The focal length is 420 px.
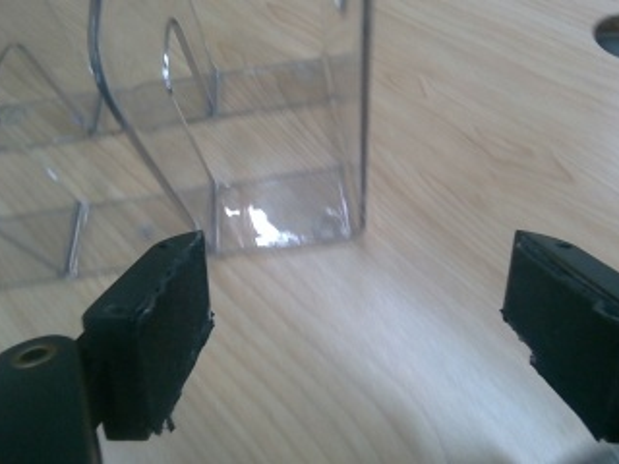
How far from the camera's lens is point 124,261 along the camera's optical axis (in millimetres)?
229

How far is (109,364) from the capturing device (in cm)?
6.7

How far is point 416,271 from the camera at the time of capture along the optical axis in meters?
0.210

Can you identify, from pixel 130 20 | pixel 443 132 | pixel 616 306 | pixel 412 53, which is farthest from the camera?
pixel 130 20

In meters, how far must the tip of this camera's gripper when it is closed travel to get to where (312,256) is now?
0.108

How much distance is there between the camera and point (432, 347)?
191 mm

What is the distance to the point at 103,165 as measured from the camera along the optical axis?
265 mm

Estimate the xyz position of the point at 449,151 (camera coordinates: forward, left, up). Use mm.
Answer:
(244, -82, 47)

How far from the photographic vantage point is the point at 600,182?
0.224 metres

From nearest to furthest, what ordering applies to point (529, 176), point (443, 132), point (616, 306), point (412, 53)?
point (616, 306) → point (529, 176) → point (443, 132) → point (412, 53)

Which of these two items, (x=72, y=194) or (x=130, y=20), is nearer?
(x=72, y=194)

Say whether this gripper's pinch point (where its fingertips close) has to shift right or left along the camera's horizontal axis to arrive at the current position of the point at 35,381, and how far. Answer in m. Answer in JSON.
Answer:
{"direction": "left", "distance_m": 0.049}

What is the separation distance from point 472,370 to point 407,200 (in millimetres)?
93

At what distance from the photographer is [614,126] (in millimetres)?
241

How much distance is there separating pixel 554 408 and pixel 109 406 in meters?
0.178

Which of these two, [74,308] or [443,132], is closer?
[74,308]

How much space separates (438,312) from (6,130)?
302 mm

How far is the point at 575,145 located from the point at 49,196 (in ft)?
1.026

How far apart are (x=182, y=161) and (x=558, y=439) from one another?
23.9 cm

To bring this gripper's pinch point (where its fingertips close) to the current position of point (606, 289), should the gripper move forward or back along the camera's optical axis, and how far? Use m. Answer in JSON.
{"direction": "back", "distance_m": 0.042}

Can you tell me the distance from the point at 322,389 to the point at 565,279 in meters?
0.133

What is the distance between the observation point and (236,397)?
0.621ft

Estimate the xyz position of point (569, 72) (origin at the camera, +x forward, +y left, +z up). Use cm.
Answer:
(26.5, -16.8, 10.3)

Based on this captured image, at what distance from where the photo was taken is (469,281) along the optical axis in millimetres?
205

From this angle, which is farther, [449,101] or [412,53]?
[412,53]

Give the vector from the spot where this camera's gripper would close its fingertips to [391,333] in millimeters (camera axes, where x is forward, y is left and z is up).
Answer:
(84, -27, -41)

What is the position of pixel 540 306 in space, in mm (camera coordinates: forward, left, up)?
(83, -47, -15)
